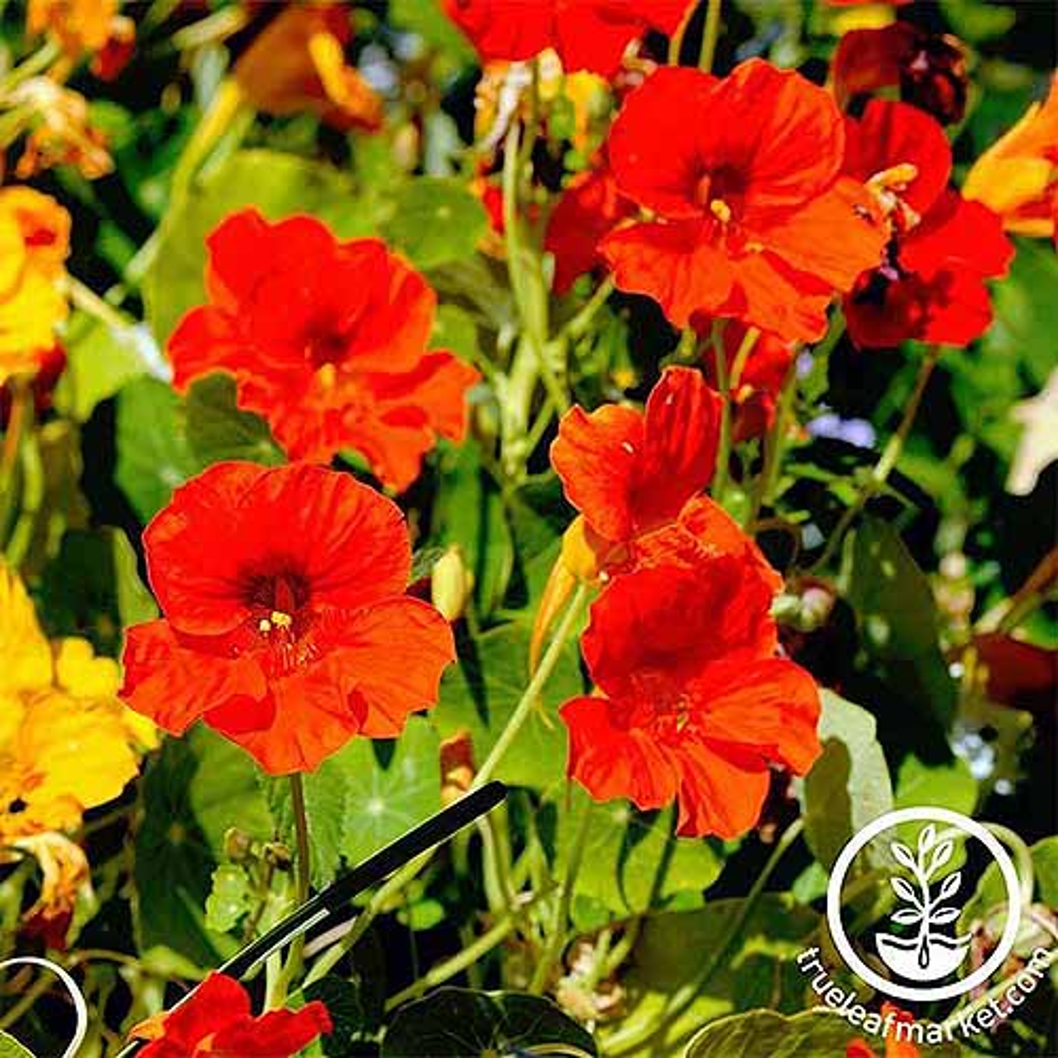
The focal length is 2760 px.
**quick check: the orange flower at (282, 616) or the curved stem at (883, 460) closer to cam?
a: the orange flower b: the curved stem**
a

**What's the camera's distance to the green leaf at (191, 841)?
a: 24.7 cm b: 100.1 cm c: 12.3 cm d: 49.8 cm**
d

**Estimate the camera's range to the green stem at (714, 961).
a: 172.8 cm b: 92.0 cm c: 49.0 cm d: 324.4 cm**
c

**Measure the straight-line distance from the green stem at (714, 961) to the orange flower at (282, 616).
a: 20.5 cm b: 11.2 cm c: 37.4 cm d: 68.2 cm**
b

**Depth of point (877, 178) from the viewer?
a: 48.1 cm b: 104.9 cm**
a

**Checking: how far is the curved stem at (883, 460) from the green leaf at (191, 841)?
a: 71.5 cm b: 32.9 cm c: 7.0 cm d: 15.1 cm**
d

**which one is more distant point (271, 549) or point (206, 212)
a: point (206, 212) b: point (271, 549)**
a

